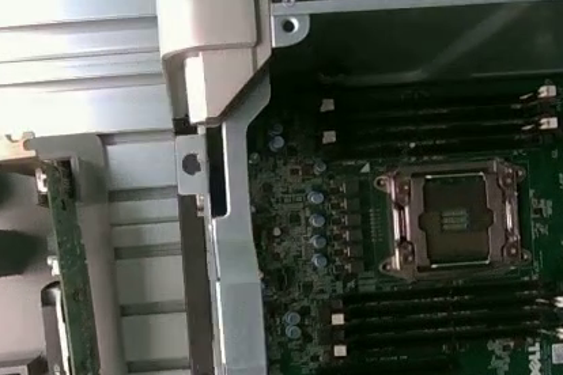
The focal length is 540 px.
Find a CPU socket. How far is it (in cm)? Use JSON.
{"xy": [453, 209], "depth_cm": 35.2}
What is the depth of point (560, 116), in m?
0.355
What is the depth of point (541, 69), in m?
0.346
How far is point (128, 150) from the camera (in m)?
0.372
